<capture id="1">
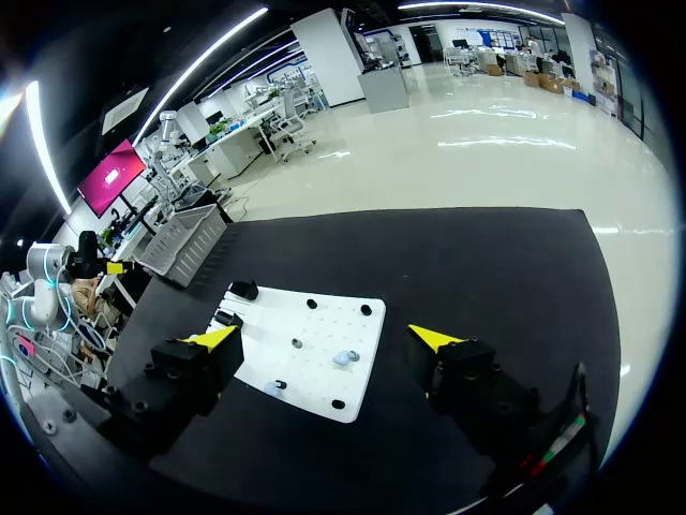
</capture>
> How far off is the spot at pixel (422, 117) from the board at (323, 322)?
Measured point to point, the board at (323, 322) and the spot at pixel (422, 117) are 3.2 meters apart.
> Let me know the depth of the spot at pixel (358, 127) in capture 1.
Measured from the camera, the spot at pixel (358, 127) in capture 1 is 3.0 meters away.
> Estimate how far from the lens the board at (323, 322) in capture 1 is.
The board at (323, 322) in capture 1 is at a depth of 0.3 meters.
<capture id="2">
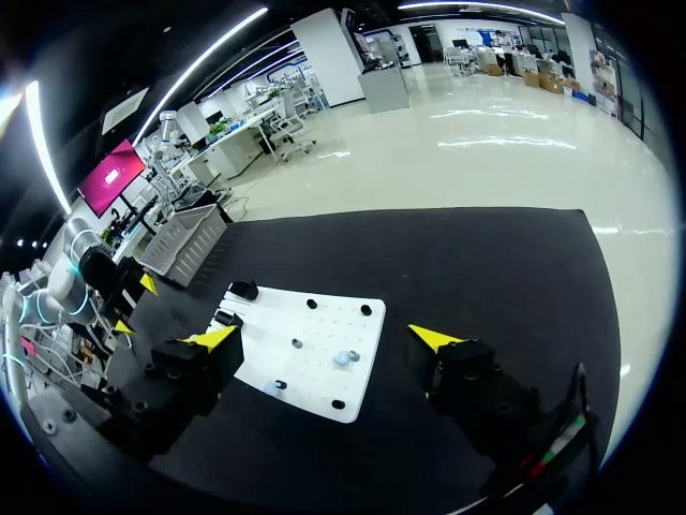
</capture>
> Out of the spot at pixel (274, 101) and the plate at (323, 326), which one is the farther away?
Of the spot at pixel (274, 101) and the plate at (323, 326), the more distant from the viewpoint is the spot at pixel (274, 101).
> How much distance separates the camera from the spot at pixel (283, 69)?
In this image, the depth of the spot at pixel (283, 69) is roughly 4.4 meters.
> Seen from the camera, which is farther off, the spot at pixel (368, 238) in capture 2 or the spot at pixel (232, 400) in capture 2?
When the spot at pixel (368, 238) in capture 2 and the spot at pixel (232, 400) in capture 2 are compared by camera distance, the farther is the spot at pixel (368, 238) in capture 2.
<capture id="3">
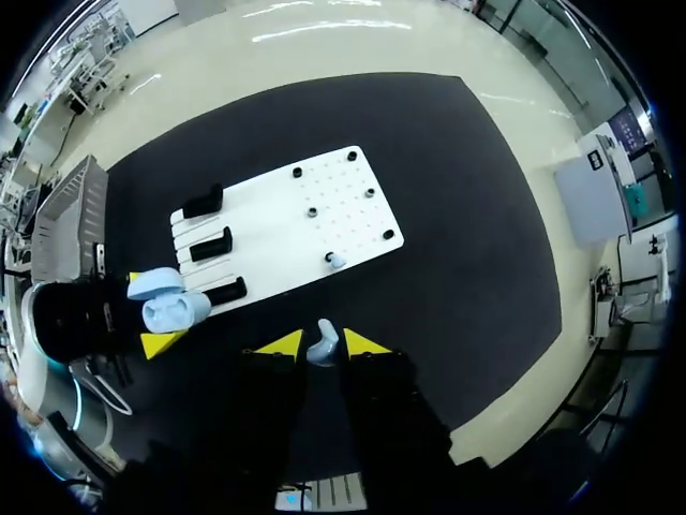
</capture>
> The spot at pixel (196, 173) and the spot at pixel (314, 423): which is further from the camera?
Of the pair the spot at pixel (196, 173) and the spot at pixel (314, 423), the one farther out is the spot at pixel (196, 173).
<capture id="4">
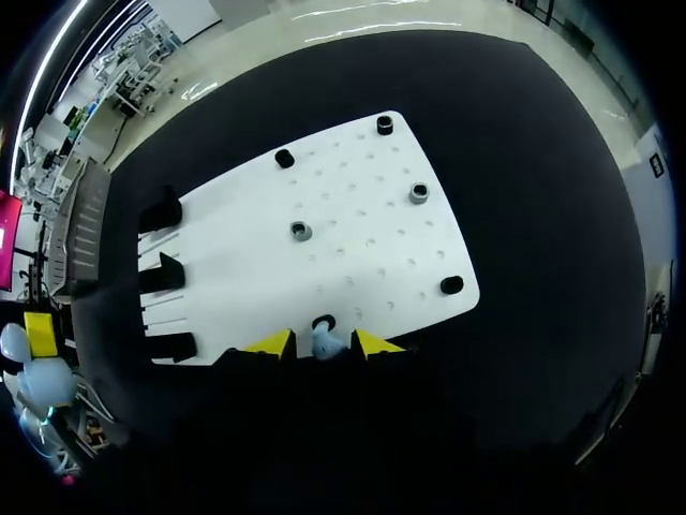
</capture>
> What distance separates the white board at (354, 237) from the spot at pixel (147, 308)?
The real-world distance between the white board at (354, 237) and the spot at pixel (147, 308) is approximately 0.2 meters.
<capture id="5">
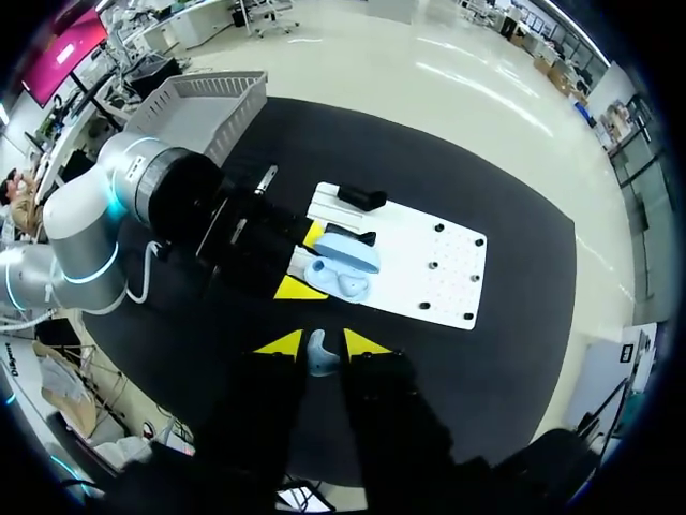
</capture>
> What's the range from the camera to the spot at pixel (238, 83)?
The z-distance from the camera to the spot at pixel (238, 83) is 0.4 meters.
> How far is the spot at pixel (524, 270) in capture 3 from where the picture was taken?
The distance between the camera and the spot at pixel (524, 270) in capture 3 comes out to 0.3 meters.
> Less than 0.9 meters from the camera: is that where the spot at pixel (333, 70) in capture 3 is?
Yes
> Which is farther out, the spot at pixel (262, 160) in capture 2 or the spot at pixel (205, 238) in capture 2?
Measured from the camera, the farther of the spot at pixel (262, 160) in capture 2 and the spot at pixel (205, 238) in capture 2 is the spot at pixel (262, 160) in capture 2.
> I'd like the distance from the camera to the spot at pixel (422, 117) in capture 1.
In camera coordinates, the spot at pixel (422, 117) in capture 1 has a depth of 2.6 meters.
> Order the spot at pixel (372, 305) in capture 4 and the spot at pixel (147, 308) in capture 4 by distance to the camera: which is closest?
For the spot at pixel (372, 305) in capture 4 versus the spot at pixel (147, 308) in capture 4, closer to the camera is the spot at pixel (372, 305) in capture 4.
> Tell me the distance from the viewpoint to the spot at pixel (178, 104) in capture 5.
Relative to the camera, the spot at pixel (178, 104) in capture 5 sits at a depth of 0.4 meters.
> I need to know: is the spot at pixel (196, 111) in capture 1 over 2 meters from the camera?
Yes
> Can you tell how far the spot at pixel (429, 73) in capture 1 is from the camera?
The depth at the spot at pixel (429, 73) in capture 1 is 4.3 meters.
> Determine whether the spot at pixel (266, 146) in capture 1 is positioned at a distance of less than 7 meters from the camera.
Yes
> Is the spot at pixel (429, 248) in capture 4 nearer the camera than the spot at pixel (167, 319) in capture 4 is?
Yes
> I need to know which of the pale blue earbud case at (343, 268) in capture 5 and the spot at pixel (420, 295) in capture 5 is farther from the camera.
Comparing how far the pale blue earbud case at (343, 268) in capture 5 and the spot at pixel (420, 295) in capture 5 are from the camera, the farther is the spot at pixel (420, 295) in capture 5.
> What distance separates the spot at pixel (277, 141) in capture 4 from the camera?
The z-distance from the camera to the spot at pixel (277, 141) in capture 4 is 0.2 meters.
